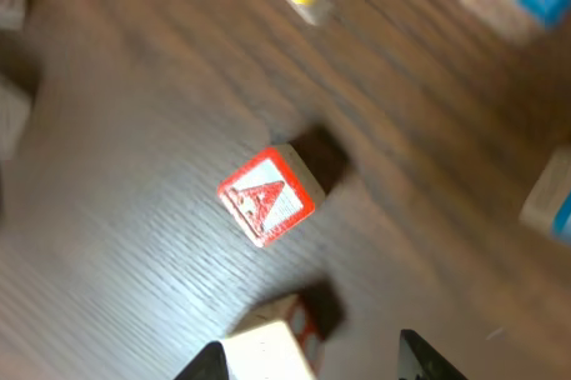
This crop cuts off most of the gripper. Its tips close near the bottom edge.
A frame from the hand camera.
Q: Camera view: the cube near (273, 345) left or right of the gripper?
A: Left for the cube near (273, 345).
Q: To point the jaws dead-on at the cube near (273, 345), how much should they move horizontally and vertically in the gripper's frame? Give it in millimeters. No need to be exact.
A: Shift 12 millimetres to the left and 44 millimetres down.
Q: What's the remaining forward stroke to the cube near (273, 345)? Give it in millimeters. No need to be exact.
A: Roughly 59 millimetres ahead of the tips.
